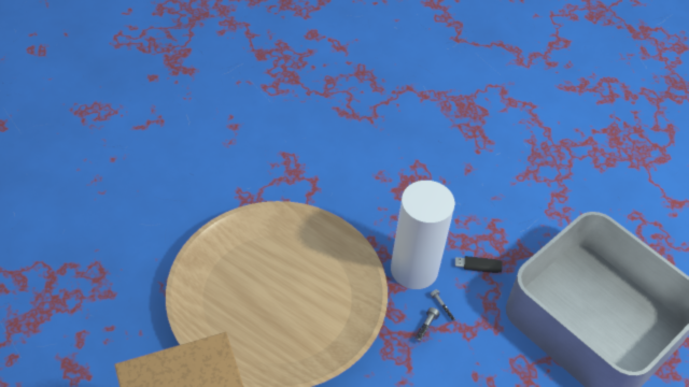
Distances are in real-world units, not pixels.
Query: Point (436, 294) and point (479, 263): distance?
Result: 44 mm
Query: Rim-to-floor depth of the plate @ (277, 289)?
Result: 10 mm
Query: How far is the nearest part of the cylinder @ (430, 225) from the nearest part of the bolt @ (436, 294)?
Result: 8 mm
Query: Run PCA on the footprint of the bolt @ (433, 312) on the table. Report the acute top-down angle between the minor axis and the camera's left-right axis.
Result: 26 degrees
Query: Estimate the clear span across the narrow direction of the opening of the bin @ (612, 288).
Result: 95 mm
